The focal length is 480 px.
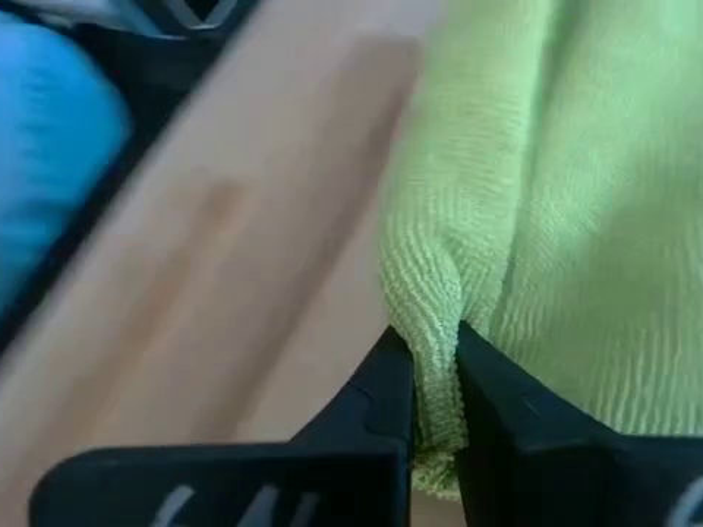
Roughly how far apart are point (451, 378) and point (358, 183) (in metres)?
0.059

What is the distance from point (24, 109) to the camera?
0.178 meters

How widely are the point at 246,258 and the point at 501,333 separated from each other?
0.067 m

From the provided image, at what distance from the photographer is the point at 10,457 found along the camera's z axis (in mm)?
129

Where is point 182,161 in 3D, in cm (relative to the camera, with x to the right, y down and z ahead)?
(-5.0, -3.1, 14.6)

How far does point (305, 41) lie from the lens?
14.6 centimetres

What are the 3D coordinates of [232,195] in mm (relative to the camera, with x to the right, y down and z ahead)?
(-33, -19, 135)

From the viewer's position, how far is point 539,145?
4.56 inches

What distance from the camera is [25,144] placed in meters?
0.174

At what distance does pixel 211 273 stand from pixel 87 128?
8.8cm

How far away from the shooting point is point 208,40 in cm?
16.4

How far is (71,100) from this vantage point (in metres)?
0.177

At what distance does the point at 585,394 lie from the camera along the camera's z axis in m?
0.095

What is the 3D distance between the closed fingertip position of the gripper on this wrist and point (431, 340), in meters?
0.017

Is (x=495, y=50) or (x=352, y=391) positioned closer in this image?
(x=352, y=391)

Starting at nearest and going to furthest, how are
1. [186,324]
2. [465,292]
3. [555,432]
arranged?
[555,432], [465,292], [186,324]

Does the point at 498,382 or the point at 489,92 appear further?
the point at 489,92

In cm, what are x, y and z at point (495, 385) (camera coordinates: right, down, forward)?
(2.3, 1.9, 7.3)

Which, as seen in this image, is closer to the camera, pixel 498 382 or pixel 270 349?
pixel 498 382

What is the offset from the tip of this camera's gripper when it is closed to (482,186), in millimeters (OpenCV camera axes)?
(13, -37, 1)

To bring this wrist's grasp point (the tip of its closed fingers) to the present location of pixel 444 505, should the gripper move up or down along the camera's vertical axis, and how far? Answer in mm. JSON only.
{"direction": "down", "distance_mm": 29}

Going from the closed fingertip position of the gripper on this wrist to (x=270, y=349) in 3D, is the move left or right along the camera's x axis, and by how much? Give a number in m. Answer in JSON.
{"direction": "left", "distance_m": 0.037}

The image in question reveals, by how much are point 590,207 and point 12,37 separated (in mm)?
215

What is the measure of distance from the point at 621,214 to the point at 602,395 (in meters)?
0.042

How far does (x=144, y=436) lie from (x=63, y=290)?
5.5 centimetres

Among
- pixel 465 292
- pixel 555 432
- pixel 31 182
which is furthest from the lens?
pixel 31 182

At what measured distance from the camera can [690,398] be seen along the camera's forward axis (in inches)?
3.38
